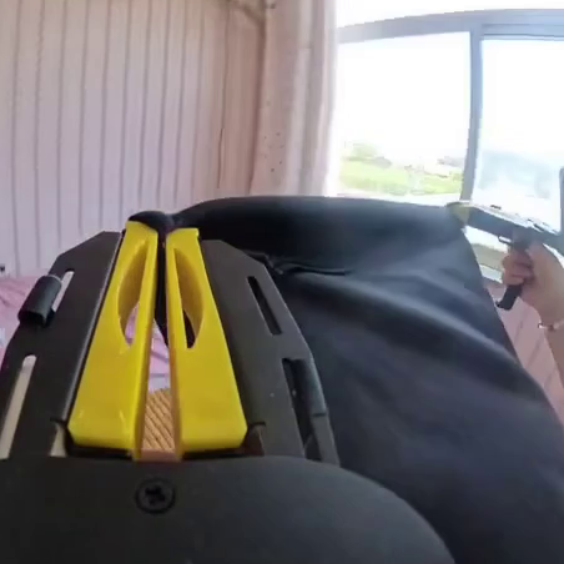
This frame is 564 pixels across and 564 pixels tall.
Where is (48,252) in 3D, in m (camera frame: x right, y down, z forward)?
(-1.670, -0.168, 2.137)

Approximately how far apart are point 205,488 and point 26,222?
8.622 ft

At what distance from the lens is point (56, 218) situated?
2122mm

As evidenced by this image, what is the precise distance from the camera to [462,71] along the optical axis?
2.45 meters

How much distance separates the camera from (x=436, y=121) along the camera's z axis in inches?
106.34

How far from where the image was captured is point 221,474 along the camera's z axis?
57 millimetres

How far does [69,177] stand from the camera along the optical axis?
2082 millimetres

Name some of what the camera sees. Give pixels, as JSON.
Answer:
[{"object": "black shirt", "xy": [427, 382]}]

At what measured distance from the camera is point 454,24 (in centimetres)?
232.3

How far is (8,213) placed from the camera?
1.85m

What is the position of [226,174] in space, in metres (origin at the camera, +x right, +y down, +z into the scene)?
(-0.478, -0.969, 3.046)

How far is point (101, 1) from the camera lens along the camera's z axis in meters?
1.74
